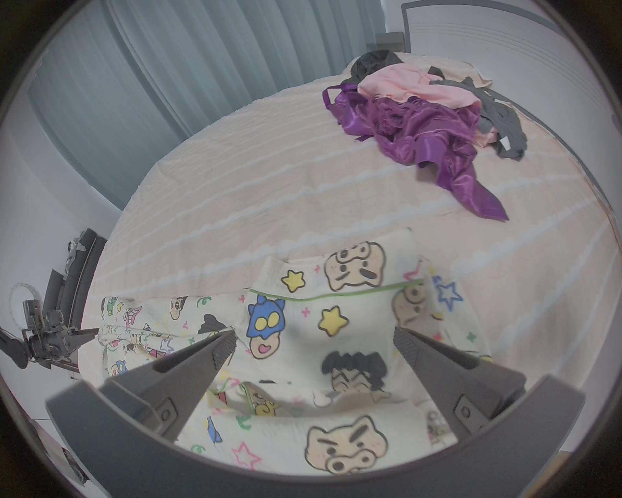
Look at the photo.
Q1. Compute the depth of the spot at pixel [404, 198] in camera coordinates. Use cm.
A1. 17.5 centimetres

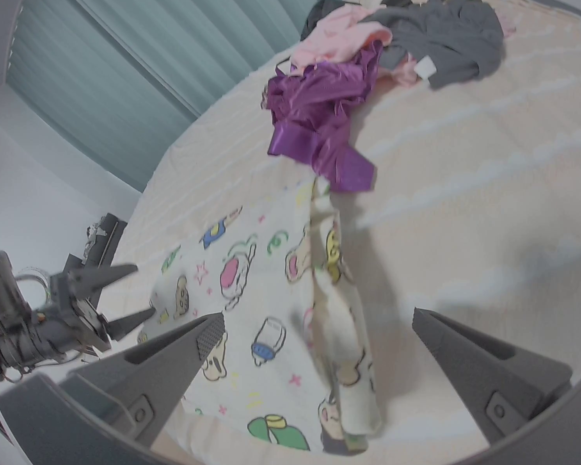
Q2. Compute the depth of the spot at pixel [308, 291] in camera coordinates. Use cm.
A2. 12.1 centimetres

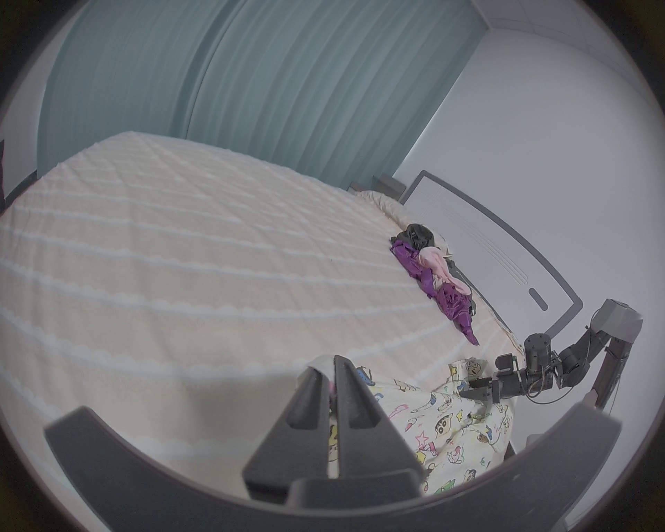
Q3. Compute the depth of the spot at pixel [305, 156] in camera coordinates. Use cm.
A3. 118.5 centimetres

